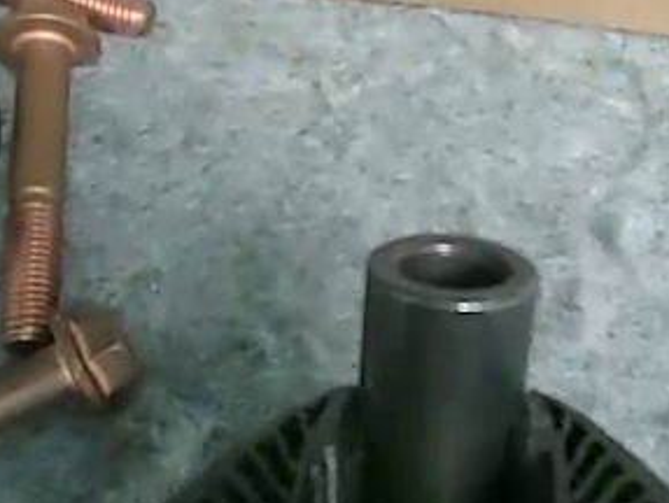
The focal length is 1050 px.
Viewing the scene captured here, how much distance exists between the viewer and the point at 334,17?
0.245 meters

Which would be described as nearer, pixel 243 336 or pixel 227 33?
pixel 243 336

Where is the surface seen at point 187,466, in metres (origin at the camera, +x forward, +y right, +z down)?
(0.190, -0.025, 0.037)

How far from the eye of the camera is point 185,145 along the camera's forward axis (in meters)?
0.225

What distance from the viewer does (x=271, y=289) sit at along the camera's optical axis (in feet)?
0.681

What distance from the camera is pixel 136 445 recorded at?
7.55 inches

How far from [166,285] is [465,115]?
0.074 m

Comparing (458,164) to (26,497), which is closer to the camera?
(26,497)

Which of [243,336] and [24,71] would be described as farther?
[24,71]

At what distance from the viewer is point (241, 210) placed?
217 mm

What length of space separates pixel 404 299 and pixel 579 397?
0.093 metres

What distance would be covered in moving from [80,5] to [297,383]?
0.097m

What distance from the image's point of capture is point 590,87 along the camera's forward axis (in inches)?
9.31

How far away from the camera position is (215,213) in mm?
217

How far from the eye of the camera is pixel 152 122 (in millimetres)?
228

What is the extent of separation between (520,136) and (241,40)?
0.217 ft

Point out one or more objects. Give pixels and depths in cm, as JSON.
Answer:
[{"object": "sleeve", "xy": [448, 310], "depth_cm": 11.3}]

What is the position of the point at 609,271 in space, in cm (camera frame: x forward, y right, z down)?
(21.1, 5.6, 0.4)
